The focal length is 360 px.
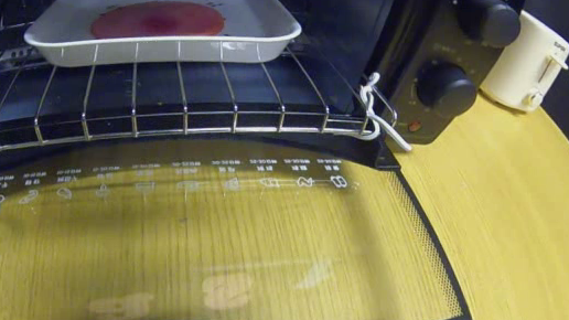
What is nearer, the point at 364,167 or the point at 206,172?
the point at 206,172

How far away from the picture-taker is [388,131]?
0.21m

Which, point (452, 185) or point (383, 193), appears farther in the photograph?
point (452, 185)

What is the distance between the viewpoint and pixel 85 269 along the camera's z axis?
14.6 centimetres

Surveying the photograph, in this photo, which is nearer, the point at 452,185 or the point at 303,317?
the point at 303,317

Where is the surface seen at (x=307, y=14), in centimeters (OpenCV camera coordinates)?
(2.7, -13.9, 28.0)

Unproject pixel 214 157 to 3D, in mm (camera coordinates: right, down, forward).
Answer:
(-42, -2, 219)

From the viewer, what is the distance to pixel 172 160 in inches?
8.24

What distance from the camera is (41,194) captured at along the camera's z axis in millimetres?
169

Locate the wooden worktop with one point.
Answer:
(528, 273)

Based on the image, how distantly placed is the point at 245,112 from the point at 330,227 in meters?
0.09

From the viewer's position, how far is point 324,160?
242 millimetres

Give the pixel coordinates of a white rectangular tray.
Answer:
(162,21)

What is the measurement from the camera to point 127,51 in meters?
0.18

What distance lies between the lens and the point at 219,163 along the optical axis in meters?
0.22

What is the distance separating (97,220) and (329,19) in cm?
21.6

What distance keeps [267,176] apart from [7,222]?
155mm

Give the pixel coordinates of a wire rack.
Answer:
(152, 102)

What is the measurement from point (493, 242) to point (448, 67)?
0.486 feet

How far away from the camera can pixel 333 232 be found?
7.95 inches
